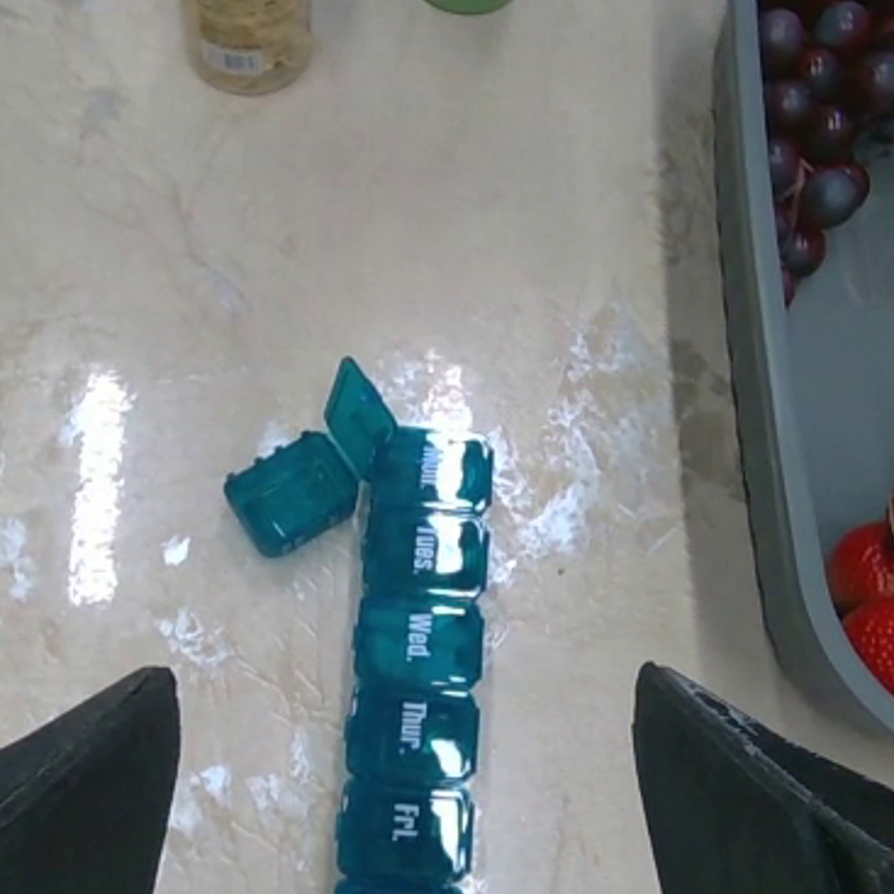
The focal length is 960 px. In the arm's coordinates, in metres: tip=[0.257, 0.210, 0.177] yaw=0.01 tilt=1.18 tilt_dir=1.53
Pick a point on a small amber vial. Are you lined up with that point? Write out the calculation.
Small amber vial: pixel (244, 20)
Spot straight below the gripper: (358, 775)
Error right in the image ≈ -0.046 m
Error up in the image ≈ 0.266 m
Image right, in the arm's axes = (cos(yaw), sin(yaw)) = (cos(0.01), sin(0.01)) = (1.000, 0.010)
Image up, in the arm's axes = (-sin(yaw), cos(yaw)) = (-0.010, 1.000)
Move = error right · image right + error up · image up = -0.046 · (1.000, 0.010) + 0.266 · (-0.010, 1.000) = (-0.049, 0.266) m
Goal = tip + move = (0.257, 0.210) + (-0.049, 0.266) = (0.208, 0.476) m
Length of the move = √((-0.049)² + 0.266²) = 0.270 m
Lined up (within 0.02 m)? 0.270 ≥ 0.02, so no
